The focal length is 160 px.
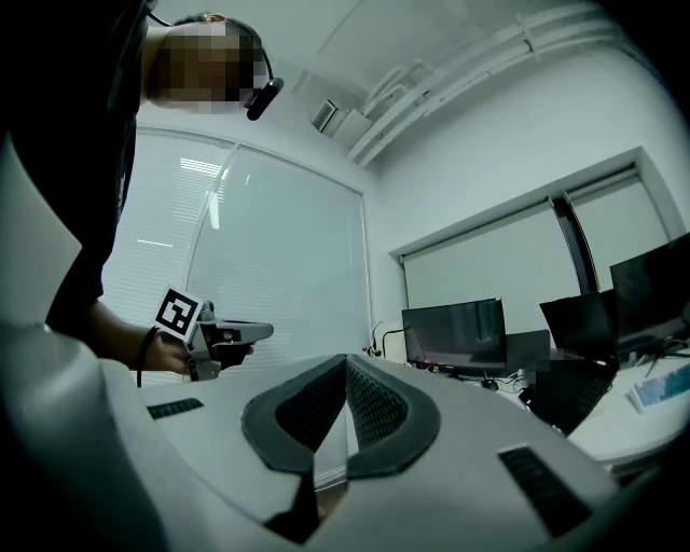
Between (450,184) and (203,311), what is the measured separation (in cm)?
156.1

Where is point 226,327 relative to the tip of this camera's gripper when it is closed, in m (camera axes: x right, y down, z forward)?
(-0.180, 0.029, 0.107)

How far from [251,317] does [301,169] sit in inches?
46.47

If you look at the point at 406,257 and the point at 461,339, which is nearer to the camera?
the point at 461,339

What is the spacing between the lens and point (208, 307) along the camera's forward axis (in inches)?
9.08

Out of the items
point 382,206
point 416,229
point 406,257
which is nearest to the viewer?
point 416,229

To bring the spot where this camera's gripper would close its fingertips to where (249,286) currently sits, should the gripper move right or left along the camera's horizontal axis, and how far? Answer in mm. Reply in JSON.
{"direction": "left", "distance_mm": 513}

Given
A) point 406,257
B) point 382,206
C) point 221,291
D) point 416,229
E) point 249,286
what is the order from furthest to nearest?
1. point 382,206
2. point 406,257
3. point 416,229
4. point 249,286
5. point 221,291

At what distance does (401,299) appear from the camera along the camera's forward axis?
1.495m

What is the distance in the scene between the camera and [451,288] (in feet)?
3.733

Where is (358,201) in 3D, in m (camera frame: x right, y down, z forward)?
(0.115, -0.722, 1.510)

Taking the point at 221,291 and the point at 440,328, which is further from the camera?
the point at 440,328

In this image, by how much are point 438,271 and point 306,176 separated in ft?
4.408

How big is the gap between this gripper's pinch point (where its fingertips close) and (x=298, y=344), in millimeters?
883

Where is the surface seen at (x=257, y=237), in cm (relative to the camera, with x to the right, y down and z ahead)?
(-52.8, -21.7, 87.5)

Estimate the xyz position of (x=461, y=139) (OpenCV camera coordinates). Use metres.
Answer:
(0.974, -1.143, 0.961)

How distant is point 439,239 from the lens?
4.077ft

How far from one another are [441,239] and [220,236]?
5.151 feet

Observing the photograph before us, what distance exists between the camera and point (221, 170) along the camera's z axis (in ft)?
2.628

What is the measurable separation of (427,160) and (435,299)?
4.216 feet

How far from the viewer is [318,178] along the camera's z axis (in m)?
1.276

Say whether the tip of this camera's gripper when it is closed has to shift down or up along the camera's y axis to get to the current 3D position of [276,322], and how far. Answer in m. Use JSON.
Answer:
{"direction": "down", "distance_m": 0.213}

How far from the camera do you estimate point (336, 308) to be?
3.555 feet

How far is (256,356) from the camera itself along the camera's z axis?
0.724m

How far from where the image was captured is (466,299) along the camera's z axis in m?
1.026

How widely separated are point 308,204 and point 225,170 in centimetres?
63.1

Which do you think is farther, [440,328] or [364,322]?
[364,322]
